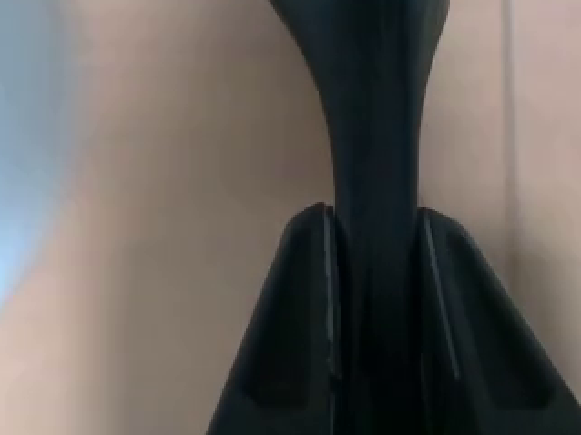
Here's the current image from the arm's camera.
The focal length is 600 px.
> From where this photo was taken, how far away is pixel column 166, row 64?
About 19.4 centimetres.
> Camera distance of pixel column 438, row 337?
About 9.6 centimetres.
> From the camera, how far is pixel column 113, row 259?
About 17.3 centimetres.
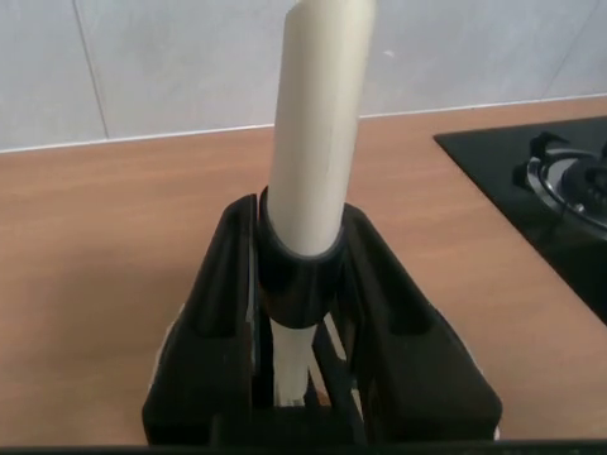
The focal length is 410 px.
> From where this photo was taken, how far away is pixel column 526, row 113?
About 79.4 centimetres.
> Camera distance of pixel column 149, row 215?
About 48.3 centimetres.
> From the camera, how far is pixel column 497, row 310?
About 47.8 centimetres.
